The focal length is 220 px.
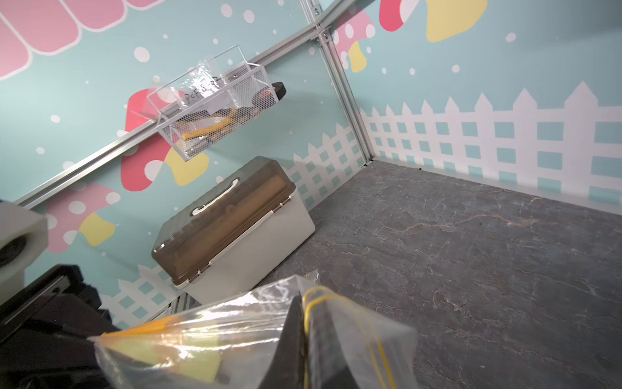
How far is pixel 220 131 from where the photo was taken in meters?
0.49

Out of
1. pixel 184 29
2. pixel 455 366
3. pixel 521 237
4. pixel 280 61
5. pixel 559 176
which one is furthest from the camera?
pixel 280 61

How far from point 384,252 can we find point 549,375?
23.8 centimetres

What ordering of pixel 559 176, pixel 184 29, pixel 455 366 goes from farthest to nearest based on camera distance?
pixel 184 29 > pixel 559 176 > pixel 455 366

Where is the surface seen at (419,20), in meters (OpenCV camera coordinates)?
(0.220, -0.303, 0.422)

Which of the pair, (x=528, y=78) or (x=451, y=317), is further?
(x=528, y=78)

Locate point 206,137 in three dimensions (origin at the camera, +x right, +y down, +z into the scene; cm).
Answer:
(-22.2, -10.6, 48.6)

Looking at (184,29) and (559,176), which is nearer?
(559,176)

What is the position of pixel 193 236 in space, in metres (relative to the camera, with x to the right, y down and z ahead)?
(-0.236, 0.094, 0.457)

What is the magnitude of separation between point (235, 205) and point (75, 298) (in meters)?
0.34

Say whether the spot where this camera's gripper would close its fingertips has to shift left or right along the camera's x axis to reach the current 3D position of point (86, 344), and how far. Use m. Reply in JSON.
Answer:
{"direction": "left", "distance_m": 0.136}

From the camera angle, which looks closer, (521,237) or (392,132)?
(521,237)

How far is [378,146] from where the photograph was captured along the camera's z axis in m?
0.76

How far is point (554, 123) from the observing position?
0.34 metres

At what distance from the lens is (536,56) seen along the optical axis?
1.030ft

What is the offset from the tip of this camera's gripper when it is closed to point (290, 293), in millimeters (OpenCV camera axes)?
(-9, 3, 23)

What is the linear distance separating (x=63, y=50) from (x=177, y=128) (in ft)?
1.00

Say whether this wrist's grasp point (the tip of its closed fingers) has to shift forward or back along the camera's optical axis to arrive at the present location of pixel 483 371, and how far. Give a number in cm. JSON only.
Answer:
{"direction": "forward", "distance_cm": 14.9}

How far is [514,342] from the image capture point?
24.9cm

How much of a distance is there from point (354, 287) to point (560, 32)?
1.479ft

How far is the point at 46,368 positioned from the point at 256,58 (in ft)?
2.06

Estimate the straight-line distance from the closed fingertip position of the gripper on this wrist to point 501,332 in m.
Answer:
0.31

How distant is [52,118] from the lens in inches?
19.10

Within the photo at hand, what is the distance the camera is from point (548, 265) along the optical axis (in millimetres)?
288

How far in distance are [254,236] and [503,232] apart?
1.519 ft

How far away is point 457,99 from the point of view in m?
0.44

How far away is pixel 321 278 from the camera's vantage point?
0.46m
